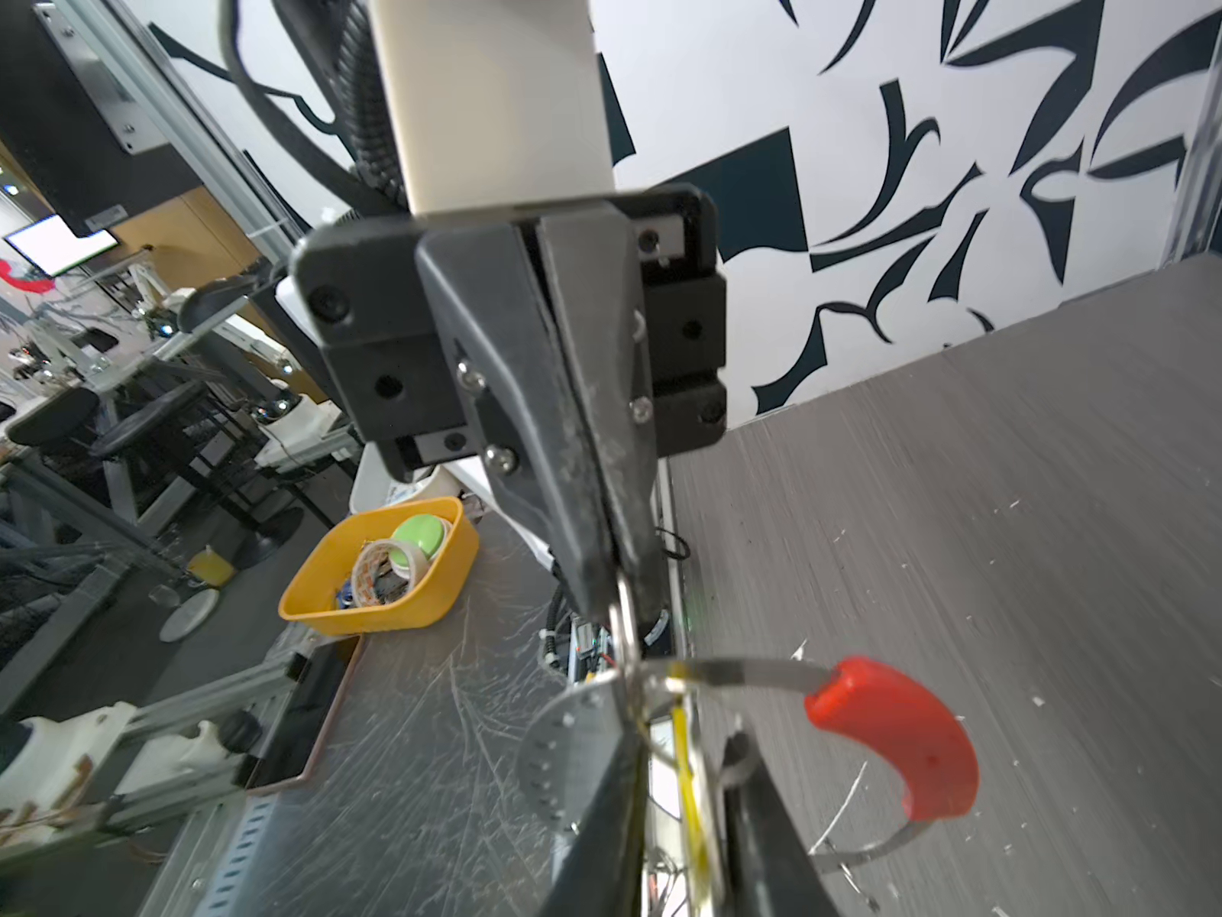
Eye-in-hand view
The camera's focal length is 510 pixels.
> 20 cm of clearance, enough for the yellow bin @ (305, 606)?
No.
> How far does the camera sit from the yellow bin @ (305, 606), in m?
0.679 m.
